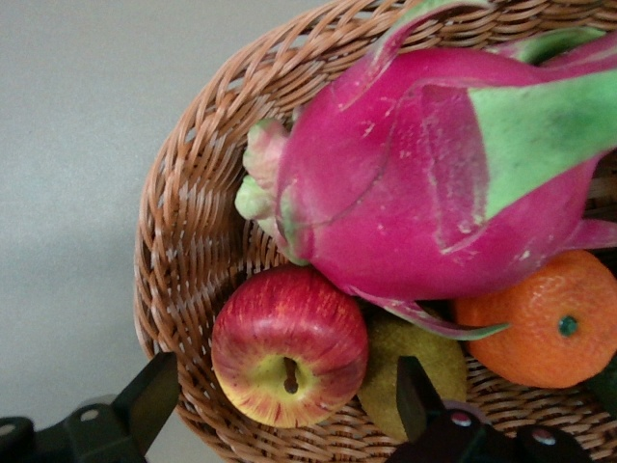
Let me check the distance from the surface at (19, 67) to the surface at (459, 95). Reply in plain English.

Straight line: 236 millimetres.

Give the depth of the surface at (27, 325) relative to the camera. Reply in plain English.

Approximately 235 millimetres.

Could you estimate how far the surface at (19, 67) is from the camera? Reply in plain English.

That's 208 millimetres.

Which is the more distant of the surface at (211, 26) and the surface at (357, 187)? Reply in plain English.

The more distant is the surface at (211, 26).

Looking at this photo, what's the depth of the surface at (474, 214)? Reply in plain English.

110 millimetres.

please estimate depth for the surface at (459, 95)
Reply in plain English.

Its depth is about 110 millimetres.

